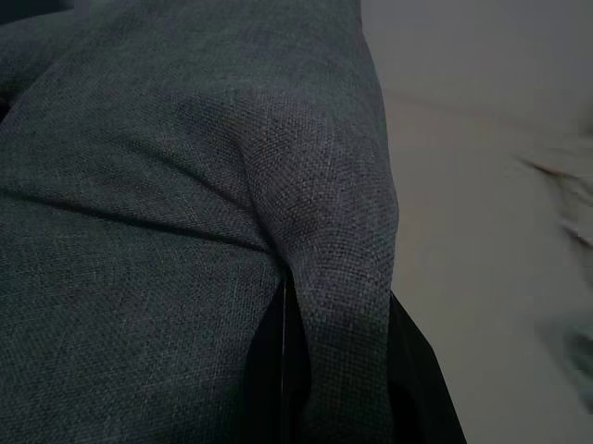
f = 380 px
> Camera-to-point [544, 397] range?
364 mm
> Distance from point [68, 297] to point [182, 110]?
59 mm
> From point [290, 95], how far is point [544, 397]?
414 mm
> Compute the depth difference, point [572, 125] minus point [182, 110].
708 mm
> Say the depth of point [68, 297].
92 mm
